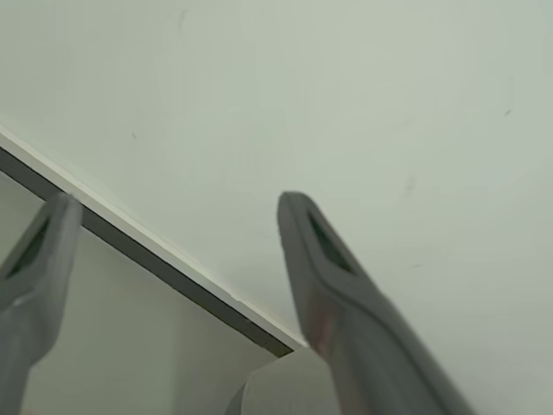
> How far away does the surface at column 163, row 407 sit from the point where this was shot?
743 mm
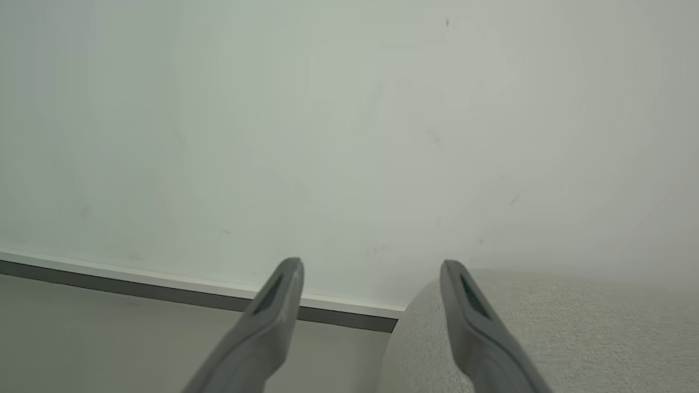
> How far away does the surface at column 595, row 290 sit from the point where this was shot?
341 mm
